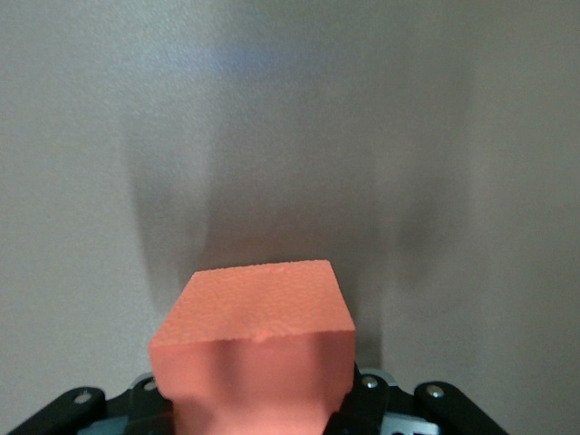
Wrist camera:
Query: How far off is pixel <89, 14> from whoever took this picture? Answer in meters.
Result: 0.132 m
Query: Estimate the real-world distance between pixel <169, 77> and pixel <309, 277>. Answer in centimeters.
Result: 9.7 cm
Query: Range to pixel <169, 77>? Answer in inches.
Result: 5.5 in
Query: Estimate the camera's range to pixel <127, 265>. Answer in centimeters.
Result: 15.3 cm
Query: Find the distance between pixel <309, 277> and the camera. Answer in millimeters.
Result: 134 mm
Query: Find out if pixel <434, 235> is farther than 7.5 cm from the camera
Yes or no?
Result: yes
